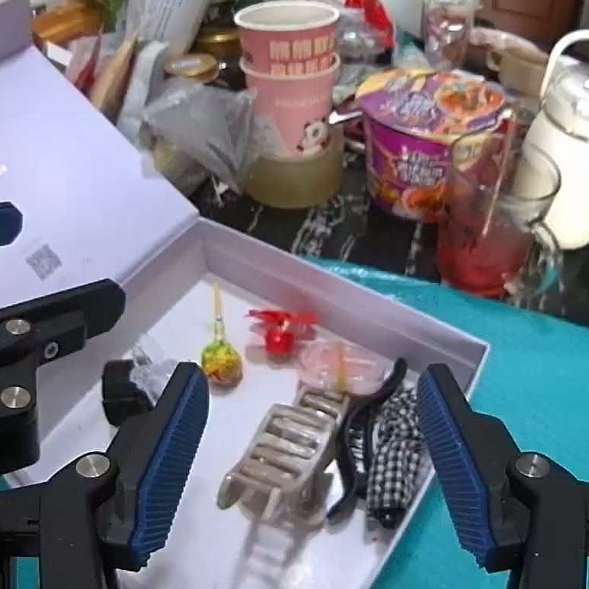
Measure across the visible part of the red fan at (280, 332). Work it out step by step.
Physical size ≈ 3.4 cm
Endpoints: (277, 361), (283, 310)
Size in pixels = √((283 − 277)² + (361 − 310)²) = 51 px
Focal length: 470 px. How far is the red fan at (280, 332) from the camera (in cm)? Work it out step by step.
Depth = focal length × physical size / size in pixels = 470 × 3.4 / 51 = 31.3 cm
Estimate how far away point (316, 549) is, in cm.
22.0
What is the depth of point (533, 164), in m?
0.33
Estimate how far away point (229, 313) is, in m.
0.34
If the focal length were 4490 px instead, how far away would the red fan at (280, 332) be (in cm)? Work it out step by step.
Depth = focal length × physical size / size in pixels = 4490 × 3.4 / 51 = 299.3 cm
